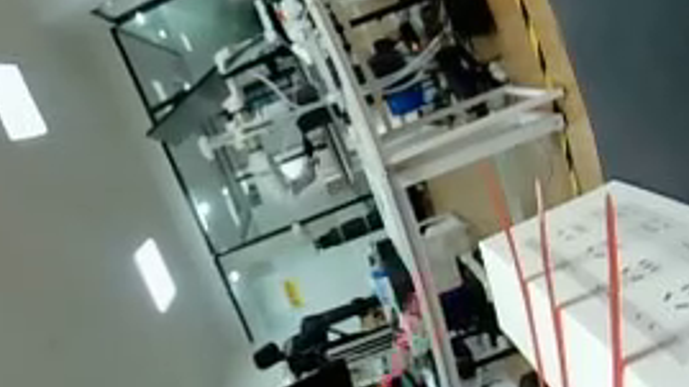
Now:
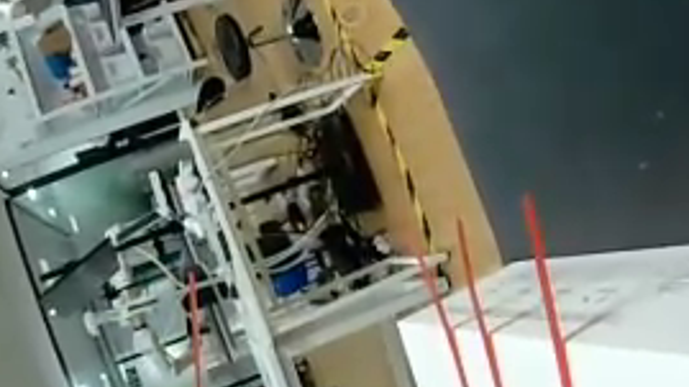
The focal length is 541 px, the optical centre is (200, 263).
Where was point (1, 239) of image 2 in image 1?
[110, 67]
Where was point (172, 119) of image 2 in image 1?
out of view
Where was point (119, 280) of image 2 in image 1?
[231, 104]
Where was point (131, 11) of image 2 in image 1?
out of view
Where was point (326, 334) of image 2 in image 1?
[439, 165]
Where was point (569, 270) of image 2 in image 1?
[666, 226]
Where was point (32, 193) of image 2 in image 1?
[139, 18]
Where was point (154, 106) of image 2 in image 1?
out of view
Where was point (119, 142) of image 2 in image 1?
out of view
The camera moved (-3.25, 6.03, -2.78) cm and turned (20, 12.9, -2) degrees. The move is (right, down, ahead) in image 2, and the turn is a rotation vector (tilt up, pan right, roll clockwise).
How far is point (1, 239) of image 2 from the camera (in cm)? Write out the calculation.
In image 1: (110, 67)
Lens distortion: too large to triangulate
Estimated depth ≈ 574.9 cm
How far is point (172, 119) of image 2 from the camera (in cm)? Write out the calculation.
In image 1: out of view, so can't triangulate
Estimated depth ≈ 582.3 cm
